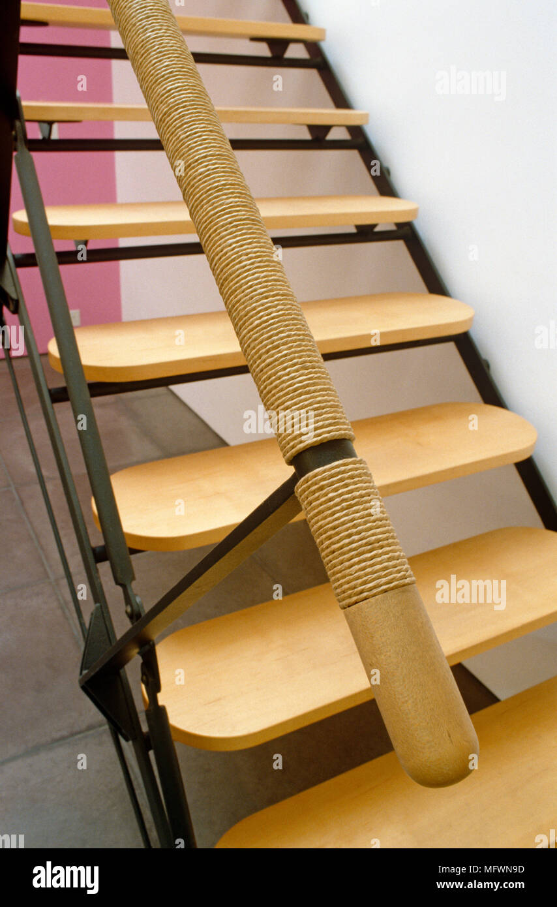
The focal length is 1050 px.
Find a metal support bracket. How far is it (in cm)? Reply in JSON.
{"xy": [107, 681], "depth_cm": 143.3}
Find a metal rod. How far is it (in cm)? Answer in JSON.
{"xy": [76, 377], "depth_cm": 148.8}
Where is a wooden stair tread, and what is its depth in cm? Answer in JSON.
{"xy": [264, 472], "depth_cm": 205.0}
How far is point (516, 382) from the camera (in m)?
2.438
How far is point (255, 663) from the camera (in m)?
1.785
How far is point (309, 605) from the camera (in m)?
1.981
